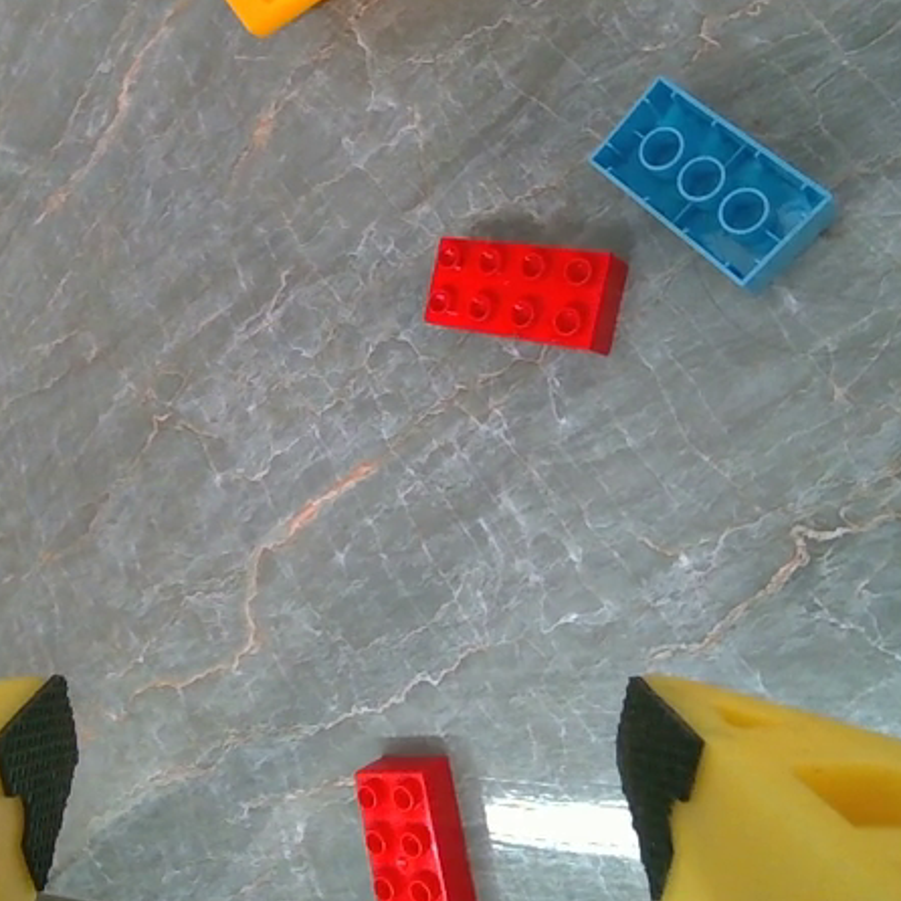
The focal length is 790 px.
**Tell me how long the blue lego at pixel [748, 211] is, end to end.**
approx. 0.065 m

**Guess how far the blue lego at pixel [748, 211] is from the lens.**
approx. 0.227 m

